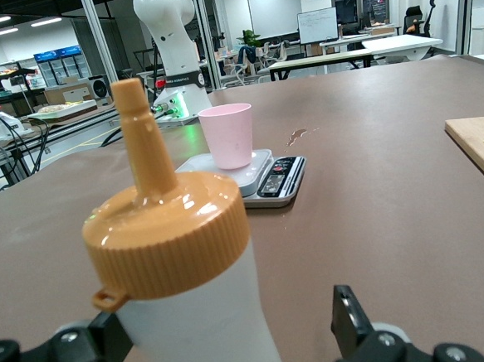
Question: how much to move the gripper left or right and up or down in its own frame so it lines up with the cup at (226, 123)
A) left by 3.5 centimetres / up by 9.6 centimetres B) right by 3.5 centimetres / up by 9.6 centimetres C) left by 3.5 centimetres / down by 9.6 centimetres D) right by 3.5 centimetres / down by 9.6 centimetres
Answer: A

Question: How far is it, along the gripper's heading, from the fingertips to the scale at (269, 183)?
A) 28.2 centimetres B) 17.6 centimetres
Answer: A

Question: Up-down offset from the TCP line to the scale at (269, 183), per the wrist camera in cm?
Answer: Up by 1.5 centimetres

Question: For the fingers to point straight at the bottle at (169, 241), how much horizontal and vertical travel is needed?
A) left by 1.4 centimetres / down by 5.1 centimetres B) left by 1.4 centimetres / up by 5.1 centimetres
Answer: B

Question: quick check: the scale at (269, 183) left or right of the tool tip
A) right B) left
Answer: A

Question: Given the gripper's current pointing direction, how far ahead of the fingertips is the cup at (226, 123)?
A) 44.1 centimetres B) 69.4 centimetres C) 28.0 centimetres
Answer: C

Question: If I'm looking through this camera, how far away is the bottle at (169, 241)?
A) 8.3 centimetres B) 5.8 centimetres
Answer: A

